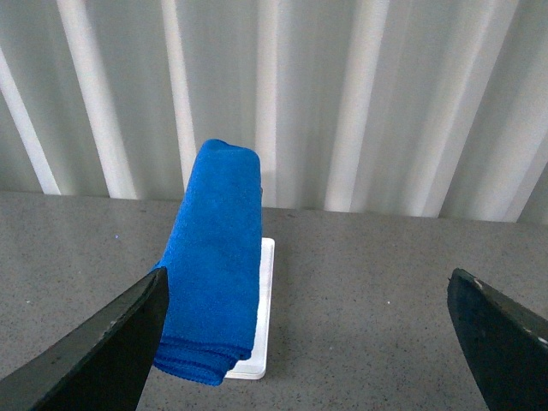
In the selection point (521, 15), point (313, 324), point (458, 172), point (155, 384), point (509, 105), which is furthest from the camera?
point (458, 172)

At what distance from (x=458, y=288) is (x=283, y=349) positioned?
345 millimetres

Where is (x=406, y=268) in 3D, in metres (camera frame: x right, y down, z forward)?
(0.211, 0.092, 0.544)

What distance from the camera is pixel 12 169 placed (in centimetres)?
68.9

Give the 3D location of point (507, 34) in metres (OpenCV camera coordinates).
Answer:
(0.355, -0.267, 0.515)

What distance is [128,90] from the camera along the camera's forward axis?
0.585 m

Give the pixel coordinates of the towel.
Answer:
(215, 258)

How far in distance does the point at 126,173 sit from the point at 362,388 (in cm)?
54.4

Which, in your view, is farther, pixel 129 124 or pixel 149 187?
pixel 149 187

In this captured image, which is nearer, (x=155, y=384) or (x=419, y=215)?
(x=155, y=384)

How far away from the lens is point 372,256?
56.5 cm

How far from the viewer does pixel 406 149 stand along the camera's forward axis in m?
0.642

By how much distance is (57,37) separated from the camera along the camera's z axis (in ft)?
1.805

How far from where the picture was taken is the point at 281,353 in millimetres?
402

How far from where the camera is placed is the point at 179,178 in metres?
0.689

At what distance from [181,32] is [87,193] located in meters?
0.414

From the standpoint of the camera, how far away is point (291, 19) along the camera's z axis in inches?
19.41

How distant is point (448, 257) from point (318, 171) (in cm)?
27.4
